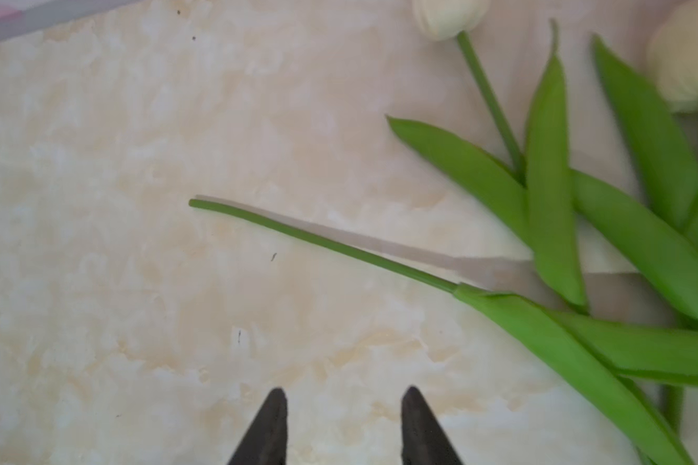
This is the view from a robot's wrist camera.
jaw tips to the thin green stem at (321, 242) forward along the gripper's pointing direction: 10 centimeters.
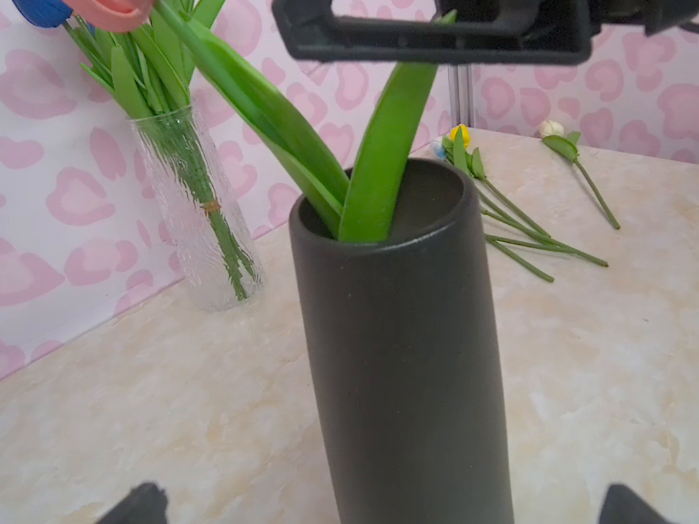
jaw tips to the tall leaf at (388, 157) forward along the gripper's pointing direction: 8 centimeters.
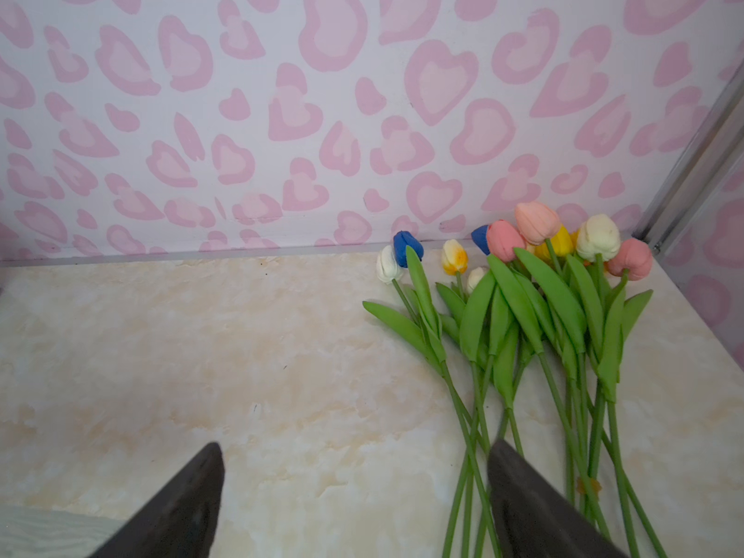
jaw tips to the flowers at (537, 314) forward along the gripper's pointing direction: 20 centimeters.
